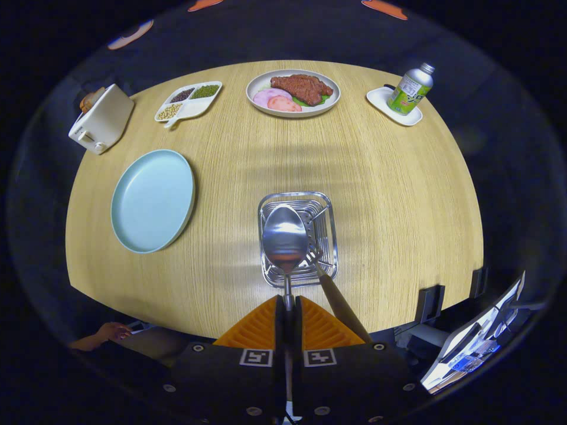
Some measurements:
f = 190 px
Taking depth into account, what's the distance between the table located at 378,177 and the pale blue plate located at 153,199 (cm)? 40.3 centimeters
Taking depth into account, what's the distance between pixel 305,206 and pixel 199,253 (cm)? 19.0 centimeters
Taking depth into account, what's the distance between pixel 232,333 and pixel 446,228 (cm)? 38.8 centimeters
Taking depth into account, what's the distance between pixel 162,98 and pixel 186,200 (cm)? 44.3 centimeters
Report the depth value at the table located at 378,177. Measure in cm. 29.8 centimeters
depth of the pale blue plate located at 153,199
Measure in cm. 29.8 centimeters
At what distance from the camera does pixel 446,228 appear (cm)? 27.0 centimeters
